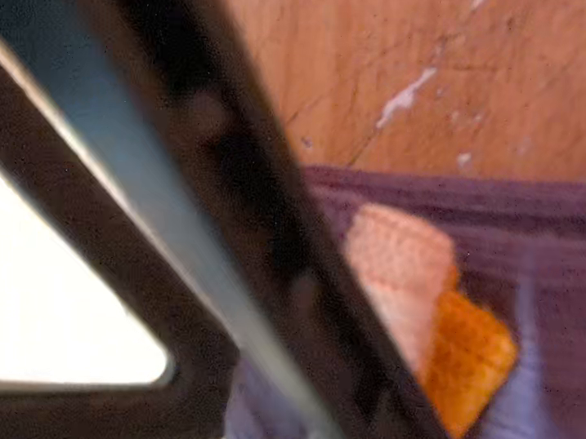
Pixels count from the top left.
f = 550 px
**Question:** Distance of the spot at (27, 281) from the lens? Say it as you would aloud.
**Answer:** fourteen centimetres

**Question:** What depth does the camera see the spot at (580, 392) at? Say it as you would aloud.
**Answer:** eight centimetres

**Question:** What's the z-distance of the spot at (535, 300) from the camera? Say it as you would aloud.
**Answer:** eight centimetres

